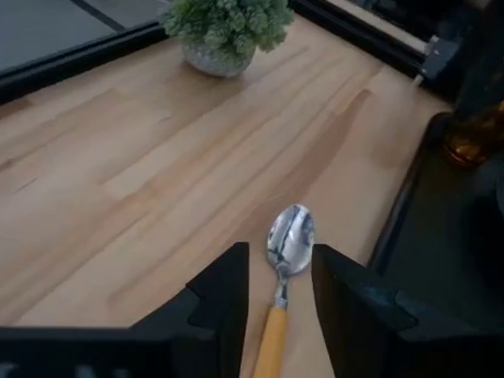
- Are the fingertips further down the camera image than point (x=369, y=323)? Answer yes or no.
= No.
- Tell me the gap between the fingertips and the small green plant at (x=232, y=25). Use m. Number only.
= 0.32
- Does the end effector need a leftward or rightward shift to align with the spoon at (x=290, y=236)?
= right
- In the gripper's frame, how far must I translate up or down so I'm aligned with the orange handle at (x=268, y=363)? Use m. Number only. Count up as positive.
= -0.14
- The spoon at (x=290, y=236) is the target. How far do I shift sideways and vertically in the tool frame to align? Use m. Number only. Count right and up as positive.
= 0.02, -0.08
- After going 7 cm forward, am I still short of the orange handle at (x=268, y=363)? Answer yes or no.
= Yes.
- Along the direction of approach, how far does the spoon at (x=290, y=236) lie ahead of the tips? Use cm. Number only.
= 18
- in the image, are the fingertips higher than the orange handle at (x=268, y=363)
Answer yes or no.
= Yes.
